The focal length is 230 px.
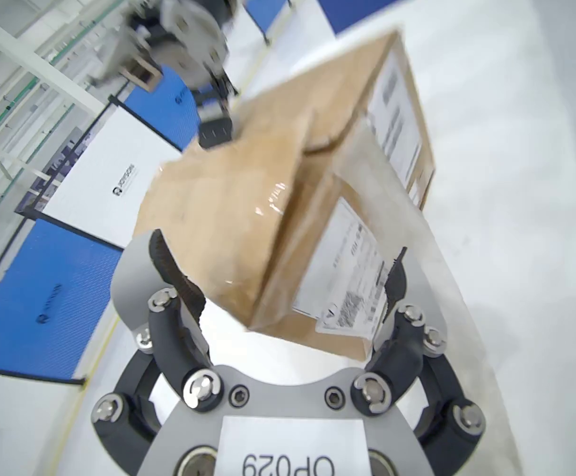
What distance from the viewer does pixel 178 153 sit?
2.906m

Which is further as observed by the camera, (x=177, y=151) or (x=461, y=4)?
(x=177, y=151)

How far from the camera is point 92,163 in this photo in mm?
2200

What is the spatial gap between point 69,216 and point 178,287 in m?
2.875

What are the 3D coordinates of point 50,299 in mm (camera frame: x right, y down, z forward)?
(-2243, 580, 1950)

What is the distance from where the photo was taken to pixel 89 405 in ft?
5.954

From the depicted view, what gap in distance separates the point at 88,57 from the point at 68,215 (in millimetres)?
3717

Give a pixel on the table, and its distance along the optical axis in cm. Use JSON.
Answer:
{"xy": [500, 173], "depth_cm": 22.1}

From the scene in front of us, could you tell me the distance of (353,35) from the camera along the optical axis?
59.2cm

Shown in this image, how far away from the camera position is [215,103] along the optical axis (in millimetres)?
241

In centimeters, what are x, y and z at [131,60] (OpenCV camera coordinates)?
(-13.4, -15.2, 18.1)

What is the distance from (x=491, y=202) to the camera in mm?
214

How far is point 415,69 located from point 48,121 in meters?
5.646

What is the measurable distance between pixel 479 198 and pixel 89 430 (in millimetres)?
2786

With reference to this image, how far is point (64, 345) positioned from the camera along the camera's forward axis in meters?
2.020

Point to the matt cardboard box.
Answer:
(216, 206)

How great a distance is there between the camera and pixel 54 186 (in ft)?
6.660

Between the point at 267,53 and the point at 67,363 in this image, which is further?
the point at 267,53

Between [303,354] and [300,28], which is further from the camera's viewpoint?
[300,28]
